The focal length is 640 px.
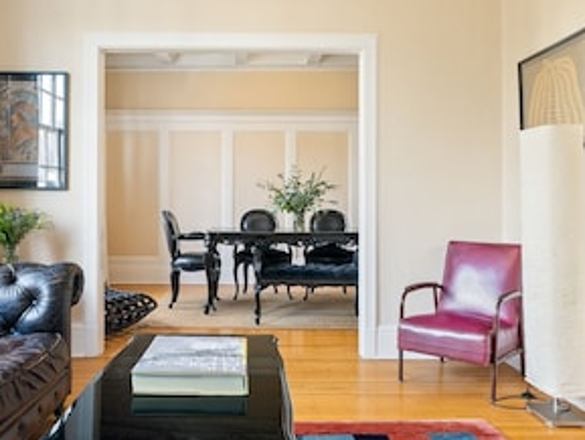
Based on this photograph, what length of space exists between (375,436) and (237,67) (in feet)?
20.3

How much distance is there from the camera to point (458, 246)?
4.43 m

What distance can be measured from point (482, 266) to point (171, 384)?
285 cm

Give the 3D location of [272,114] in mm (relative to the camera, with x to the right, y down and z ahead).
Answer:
(-287, -1407, 8499)

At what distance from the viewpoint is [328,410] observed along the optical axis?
3490 millimetres

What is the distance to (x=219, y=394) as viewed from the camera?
6.07ft

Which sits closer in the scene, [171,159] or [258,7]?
[258,7]

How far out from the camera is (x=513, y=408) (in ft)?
12.0

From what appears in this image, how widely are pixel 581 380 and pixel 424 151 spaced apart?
6.31ft

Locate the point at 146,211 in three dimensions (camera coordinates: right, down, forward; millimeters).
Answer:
(-1983, -116, 8555)

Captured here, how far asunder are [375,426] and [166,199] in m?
5.83

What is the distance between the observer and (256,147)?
28.0 ft

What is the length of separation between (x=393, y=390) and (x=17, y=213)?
2705 millimetres

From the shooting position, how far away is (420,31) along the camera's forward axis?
15.2 ft

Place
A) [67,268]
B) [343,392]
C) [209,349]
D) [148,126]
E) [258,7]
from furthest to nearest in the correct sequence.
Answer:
[148,126] > [258,7] > [343,392] > [67,268] > [209,349]

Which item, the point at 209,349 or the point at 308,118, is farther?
the point at 308,118

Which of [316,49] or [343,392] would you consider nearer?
[343,392]

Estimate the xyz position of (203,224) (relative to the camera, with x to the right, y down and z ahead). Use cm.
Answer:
(-122, 5, 861)

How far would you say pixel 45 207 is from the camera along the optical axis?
4526 mm

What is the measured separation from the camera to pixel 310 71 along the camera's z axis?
28.0ft

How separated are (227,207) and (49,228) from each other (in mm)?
4161

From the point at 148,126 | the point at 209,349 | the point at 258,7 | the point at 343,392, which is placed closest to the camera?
the point at 209,349

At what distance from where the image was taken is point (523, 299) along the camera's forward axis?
3692mm
